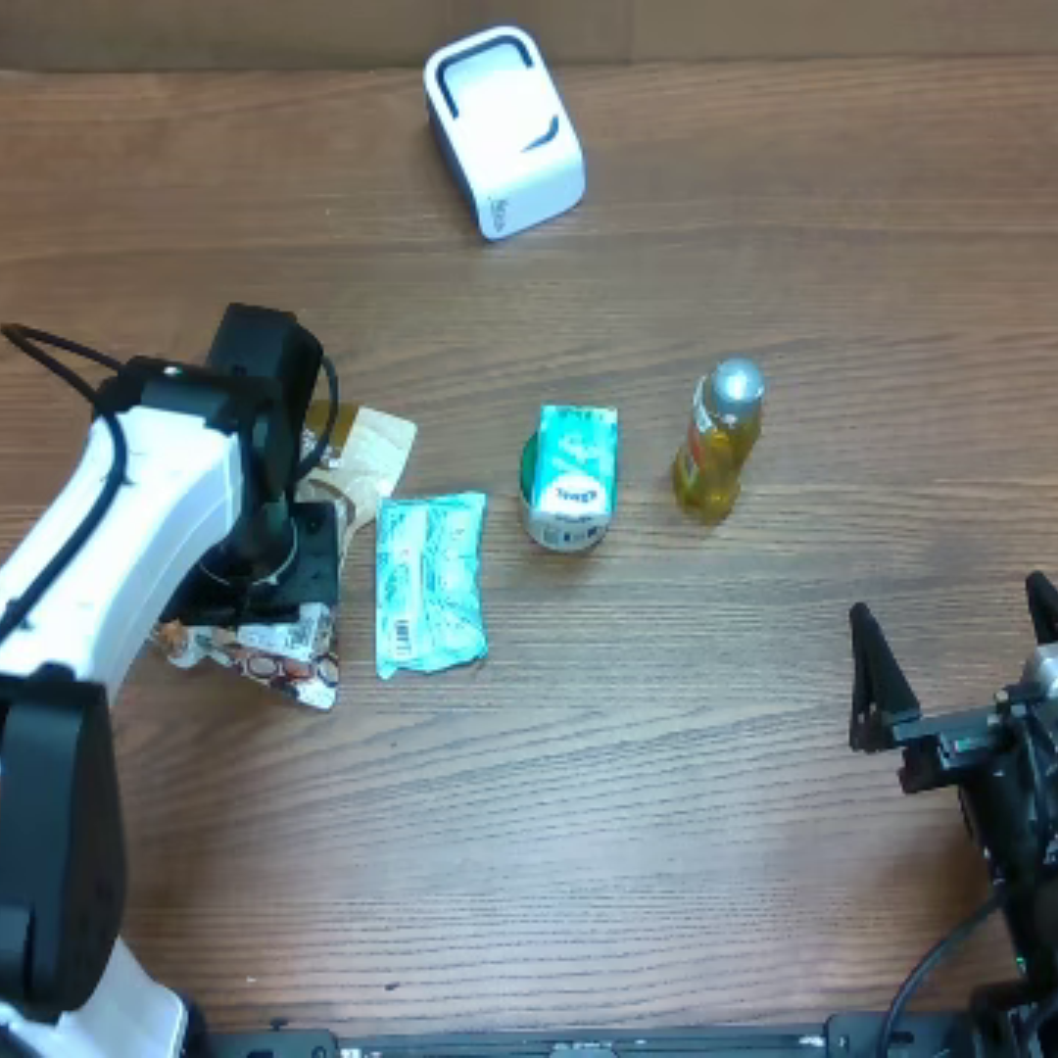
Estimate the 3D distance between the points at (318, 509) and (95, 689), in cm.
35.7
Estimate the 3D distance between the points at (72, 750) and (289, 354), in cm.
33.4
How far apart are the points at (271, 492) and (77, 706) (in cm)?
23.1
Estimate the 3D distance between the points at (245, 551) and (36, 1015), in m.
0.291
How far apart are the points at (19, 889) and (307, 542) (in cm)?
36.6
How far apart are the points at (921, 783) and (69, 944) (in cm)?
44.9
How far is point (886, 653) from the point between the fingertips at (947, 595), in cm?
6.3
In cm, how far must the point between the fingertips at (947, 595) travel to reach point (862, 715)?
8.3
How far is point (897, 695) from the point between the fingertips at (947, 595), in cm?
8.4
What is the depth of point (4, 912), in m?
0.456
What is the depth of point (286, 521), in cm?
74.0
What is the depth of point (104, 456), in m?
0.573
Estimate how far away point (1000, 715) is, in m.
0.690
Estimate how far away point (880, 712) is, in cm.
69.4
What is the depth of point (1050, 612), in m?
0.739
